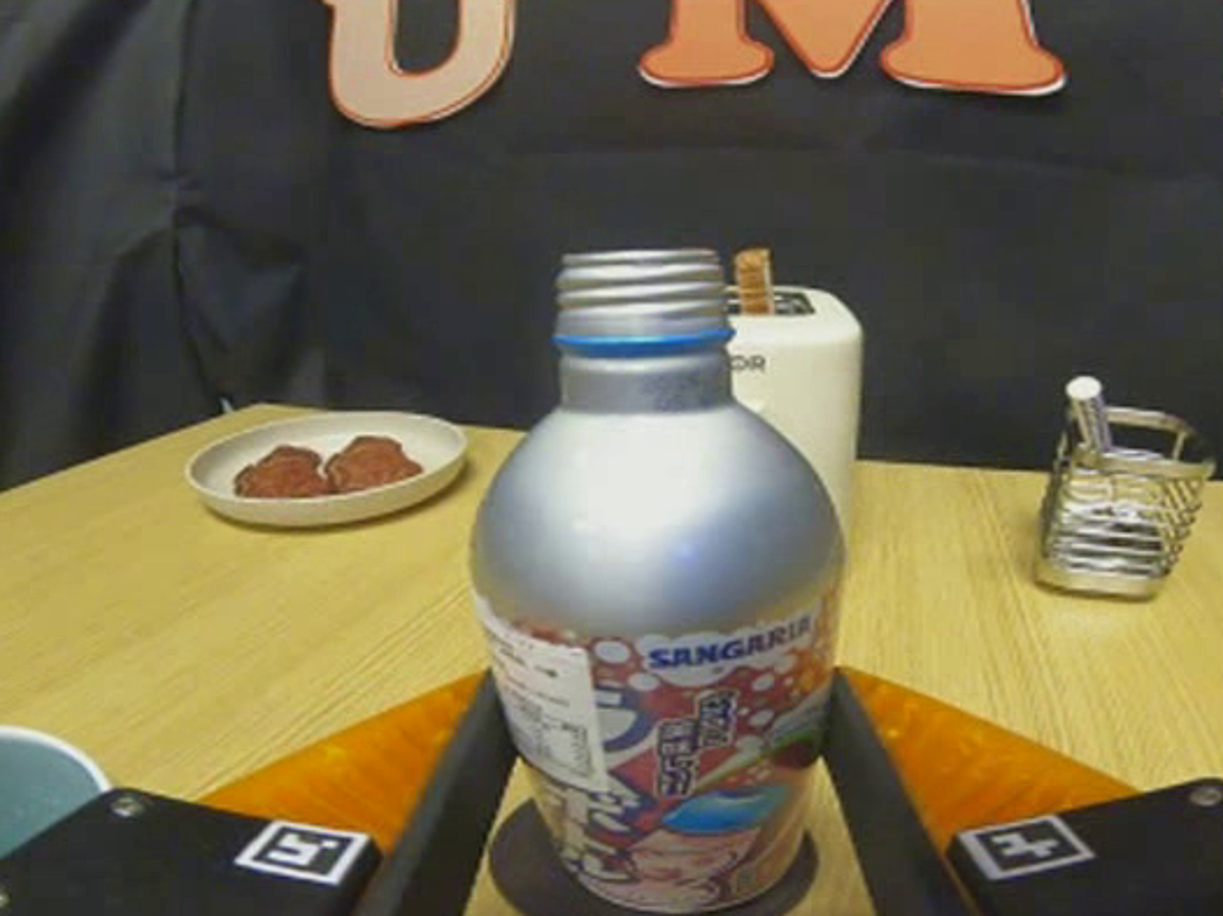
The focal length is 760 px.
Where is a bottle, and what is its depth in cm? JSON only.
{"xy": [652, 538], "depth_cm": 10.5}
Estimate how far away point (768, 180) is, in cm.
64.3
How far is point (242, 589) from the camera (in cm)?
38.3
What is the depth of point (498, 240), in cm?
74.8
